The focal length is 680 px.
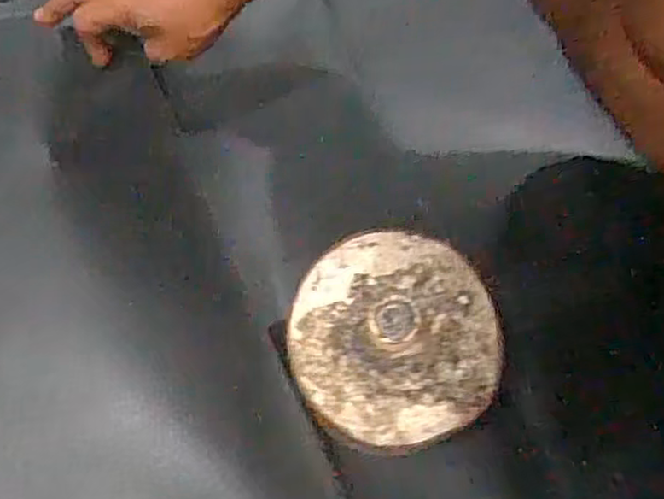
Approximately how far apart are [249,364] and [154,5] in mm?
328

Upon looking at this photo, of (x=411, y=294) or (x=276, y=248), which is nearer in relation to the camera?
(x=411, y=294)

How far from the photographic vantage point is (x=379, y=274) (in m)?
0.469

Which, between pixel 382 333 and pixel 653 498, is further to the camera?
pixel 653 498

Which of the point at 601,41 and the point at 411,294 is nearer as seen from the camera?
the point at 601,41

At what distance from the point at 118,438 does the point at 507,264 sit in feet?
1.293

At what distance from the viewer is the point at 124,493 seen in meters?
0.609

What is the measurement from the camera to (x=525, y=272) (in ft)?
2.082

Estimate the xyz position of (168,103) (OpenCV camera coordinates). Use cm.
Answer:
(-15.2, -13.5, 63.5)

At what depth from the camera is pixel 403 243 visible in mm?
479

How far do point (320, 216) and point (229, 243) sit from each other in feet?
0.303

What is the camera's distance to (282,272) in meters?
0.663

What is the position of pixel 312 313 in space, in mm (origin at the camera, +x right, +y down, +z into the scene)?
(-13, 43, 458)

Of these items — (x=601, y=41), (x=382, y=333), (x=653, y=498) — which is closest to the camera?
(x=601, y=41)

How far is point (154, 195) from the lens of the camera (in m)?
0.649

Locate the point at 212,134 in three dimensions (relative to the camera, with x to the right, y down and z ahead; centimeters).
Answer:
(-11.3, -10.8, 64.3)

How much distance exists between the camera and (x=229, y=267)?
2.168ft

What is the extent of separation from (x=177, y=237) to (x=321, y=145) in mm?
165

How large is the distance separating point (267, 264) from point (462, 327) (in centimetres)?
26.0

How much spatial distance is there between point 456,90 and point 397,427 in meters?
0.334

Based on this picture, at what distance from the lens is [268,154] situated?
65.2 centimetres

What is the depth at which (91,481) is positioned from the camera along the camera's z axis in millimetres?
611

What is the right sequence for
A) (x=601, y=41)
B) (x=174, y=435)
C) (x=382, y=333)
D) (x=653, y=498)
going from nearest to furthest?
(x=601, y=41) < (x=382, y=333) < (x=653, y=498) < (x=174, y=435)
